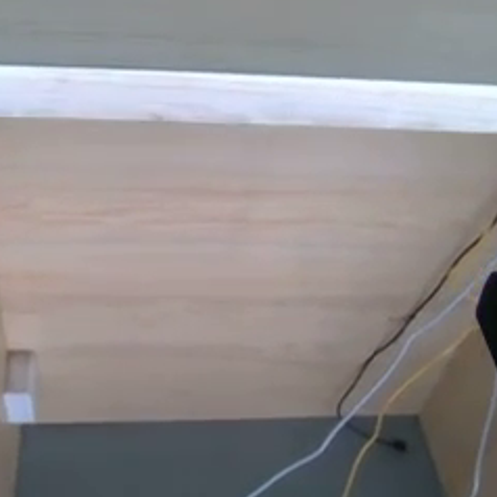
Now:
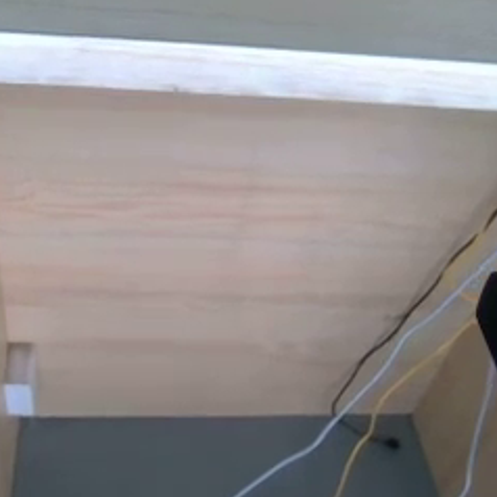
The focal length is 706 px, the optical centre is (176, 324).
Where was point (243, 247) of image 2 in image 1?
[243, 251]
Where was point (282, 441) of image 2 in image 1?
[288, 445]
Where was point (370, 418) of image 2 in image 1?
[376, 420]
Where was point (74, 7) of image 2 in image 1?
[50, 33]
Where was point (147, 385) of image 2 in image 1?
[149, 391]
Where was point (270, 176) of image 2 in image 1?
[269, 180]
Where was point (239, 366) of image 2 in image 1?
[241, 370]
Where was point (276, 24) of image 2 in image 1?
[266, 45]
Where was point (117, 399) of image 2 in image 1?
[120, 406]
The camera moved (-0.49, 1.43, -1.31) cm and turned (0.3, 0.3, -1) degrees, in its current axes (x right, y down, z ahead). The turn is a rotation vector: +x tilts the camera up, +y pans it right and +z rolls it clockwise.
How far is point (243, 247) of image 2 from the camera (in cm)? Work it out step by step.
Same point in image 1: (243, 251)
Lens distortion: small
With the camera's turn undone = (243, 251) rotated by (-0.3, -0.3, 1) degrees = (240, 256)
Shift in y = 256 − 247 = 9 px, too small to triangulate
Depth ≈ 94.8 cm
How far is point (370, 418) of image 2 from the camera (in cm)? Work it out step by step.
Same point in image 1: (376, 420)
Lens distortion: small
With the camera's turn undone = (376, 420) rotated by (-0.3, -0.3, 1) degrees = (370, 427)
Shift in y = 427 − 418 = 9 px, too small to triangulate
Depth ≈ 125.5 cm
